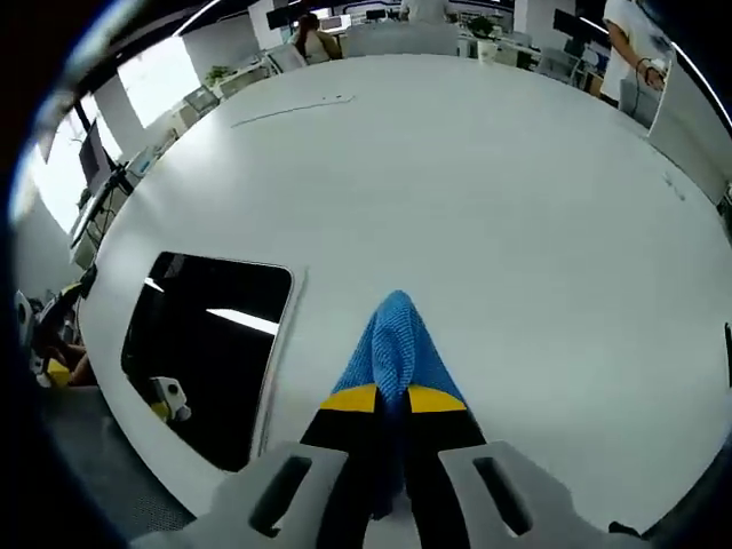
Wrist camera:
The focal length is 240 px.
Query: Relative to the blue cloth at x=395, y=343, how far back does the spot at x=566, y=180 sit? In m, please. Digits only.
Result: 0.083
Query: Relative to the spot at x=557, y=251, how far back does the spot at x=207, y=201 sit? In m, please. Digits only.
Result: 0.087
Query: Relative to the spot at x=348, y=268, how far back does the spot at x=305, y=114 sit? In m, please. Digits only.
Result: 0.161
